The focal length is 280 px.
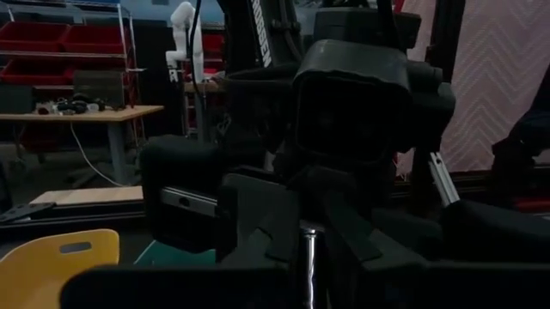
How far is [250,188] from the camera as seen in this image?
0.12 m

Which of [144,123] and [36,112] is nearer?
[36,112]

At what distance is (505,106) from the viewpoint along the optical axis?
1.26m

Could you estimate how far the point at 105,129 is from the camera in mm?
2558

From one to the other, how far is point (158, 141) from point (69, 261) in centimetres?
29.1

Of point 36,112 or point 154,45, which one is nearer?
point 36,112

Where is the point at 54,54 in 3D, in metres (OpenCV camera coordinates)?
(-2.272, -1.048, 2.810)

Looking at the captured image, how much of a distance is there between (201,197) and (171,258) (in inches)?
8.32

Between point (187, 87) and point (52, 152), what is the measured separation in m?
1.69

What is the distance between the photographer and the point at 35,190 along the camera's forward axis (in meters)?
2.40

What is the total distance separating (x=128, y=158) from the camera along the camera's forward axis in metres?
2.81

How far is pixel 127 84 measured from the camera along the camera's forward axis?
114.86 inches

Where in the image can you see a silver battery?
(308, 268)

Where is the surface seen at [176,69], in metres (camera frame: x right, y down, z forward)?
(-0.858, -0.745, 2.369)

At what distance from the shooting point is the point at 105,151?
2637mm

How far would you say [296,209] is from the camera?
0.291 feet

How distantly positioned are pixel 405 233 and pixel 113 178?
9.605 feet

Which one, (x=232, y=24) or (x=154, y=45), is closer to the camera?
(x=232, y=24)
